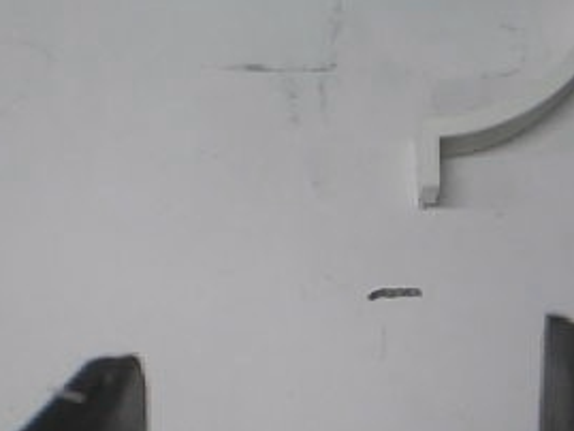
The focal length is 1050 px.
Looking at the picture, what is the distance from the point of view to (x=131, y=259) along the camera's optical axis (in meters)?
0.31

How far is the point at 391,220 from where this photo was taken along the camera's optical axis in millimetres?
314

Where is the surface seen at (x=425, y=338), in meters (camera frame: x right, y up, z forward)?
(0.040, -0.035, 0.304)

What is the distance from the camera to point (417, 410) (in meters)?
0.30

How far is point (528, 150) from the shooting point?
318 millimetres

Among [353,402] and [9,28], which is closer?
[353,402]

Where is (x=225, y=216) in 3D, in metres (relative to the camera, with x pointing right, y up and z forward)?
(-0.018, 0.000, 0.317)

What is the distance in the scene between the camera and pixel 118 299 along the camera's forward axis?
0.31 m

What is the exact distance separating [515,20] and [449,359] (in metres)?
0.11

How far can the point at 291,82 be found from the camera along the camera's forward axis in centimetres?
32.7

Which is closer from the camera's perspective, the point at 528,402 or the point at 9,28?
the point at 528,402

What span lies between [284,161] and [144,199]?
4.4cm

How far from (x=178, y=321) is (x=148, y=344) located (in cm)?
1.1

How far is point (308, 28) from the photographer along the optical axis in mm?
331

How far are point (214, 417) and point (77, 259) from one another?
62 mm

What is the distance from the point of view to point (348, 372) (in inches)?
11.92

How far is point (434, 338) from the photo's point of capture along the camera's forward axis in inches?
11.97

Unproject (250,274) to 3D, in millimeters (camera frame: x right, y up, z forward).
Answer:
(-11, -17, 311)

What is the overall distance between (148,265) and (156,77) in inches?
2.35

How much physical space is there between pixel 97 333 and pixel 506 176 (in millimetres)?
130
